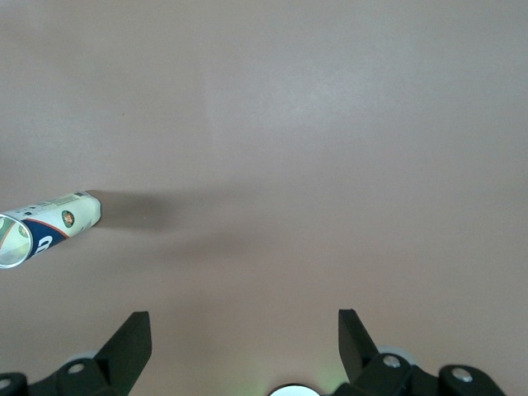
How much approach distance remains between the fingertips and the can?
1. 27.2 centimeters
2. 13.7 centimeters
Answer:
1. 27.2 centimeters
Which way is the can, left or right of the gripper jaws?
1. right
2. left
Answer:
2. left
